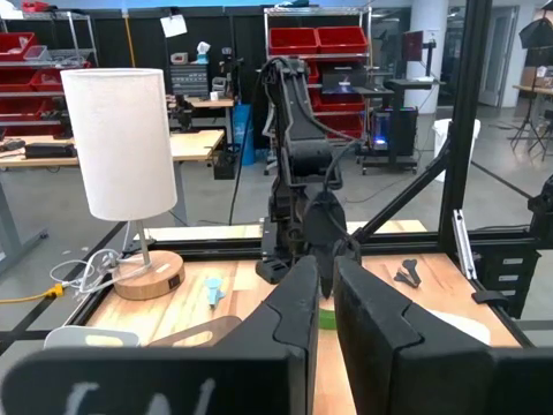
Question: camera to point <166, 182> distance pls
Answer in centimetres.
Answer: 68.9 cm

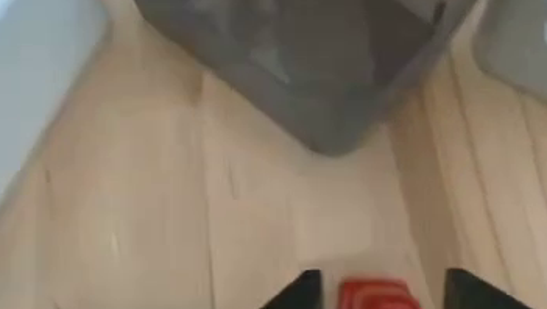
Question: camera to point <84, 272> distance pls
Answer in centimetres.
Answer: 27.6 cm

